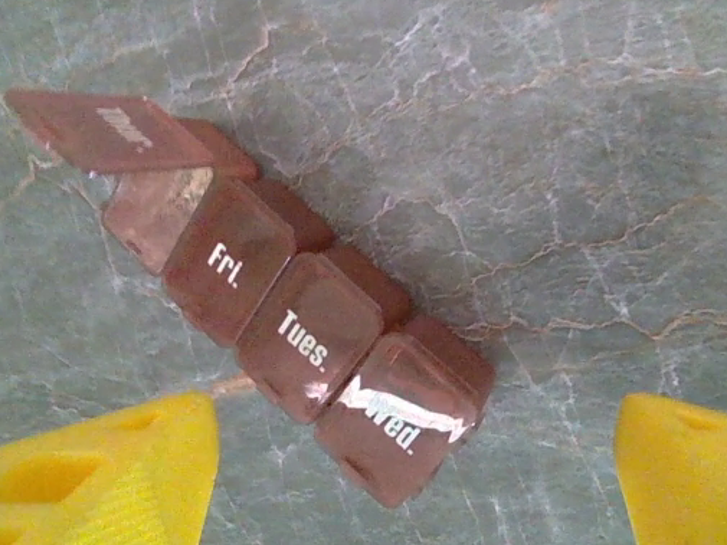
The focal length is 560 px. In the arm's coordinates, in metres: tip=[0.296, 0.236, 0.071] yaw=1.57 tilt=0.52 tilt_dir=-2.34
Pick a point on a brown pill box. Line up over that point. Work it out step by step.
Brown pill box: at (413, 401)
Going straight down, the gripper lands at: (498, 328)
Offset right in the picture ≈ -0.014 m
Offset up in the picture ≈ -0.013 m
Picture right, in the arm's axes = (cos(yaw), sin(yaw)) = (cos(1.57), sin(1.57)) = (0.001, 1.000)
Picture up, in the arm's axes = (-sin(yaw), cos(yaw)) = (-1.000, 0.001)
Move = offset right × picture right + offset up × picture up = -0.014 × (0.001, 1.000) + (-0.013) × (-1.000, 0.001) = (0.013, -0.014) m
New position = tip + move = (0.296, 0.236) + (0.013, -0.014) = (0.309, 0.222) m
Length of the move = √(0.013² + (-0.014)²) = 0.019 m
Already lined up (within 0.02 m)? 0.019 < 0.02, so yes
